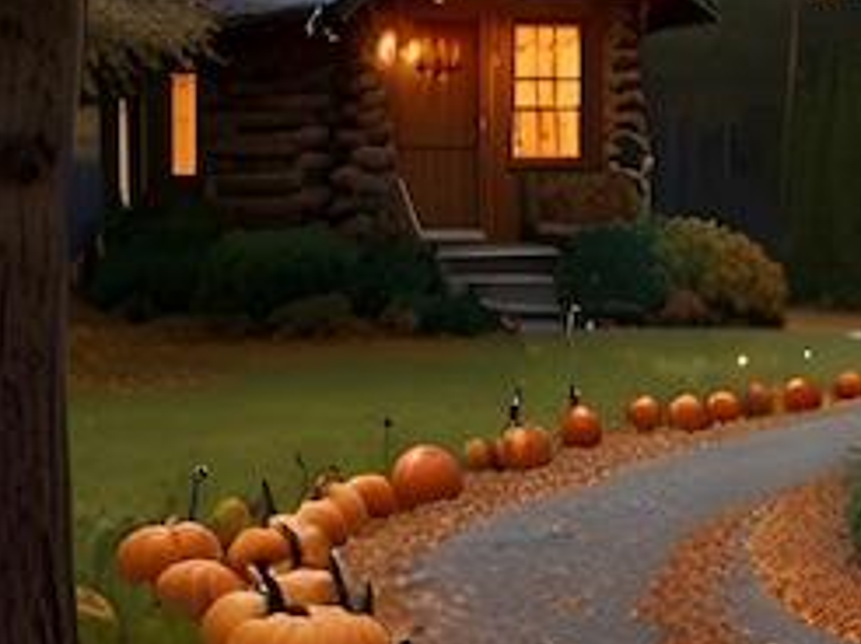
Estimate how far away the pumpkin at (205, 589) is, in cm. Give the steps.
Edge pixels: (155, 588), (250, 588)
True size ≈ 33.0 cm
Size in pixels = 250 - 155 = 95 px
Focal length ≈ 2370 px
Depth = focal length * true size / size in pixels = 2370 * 33.0 / 95 = 823.3 cm
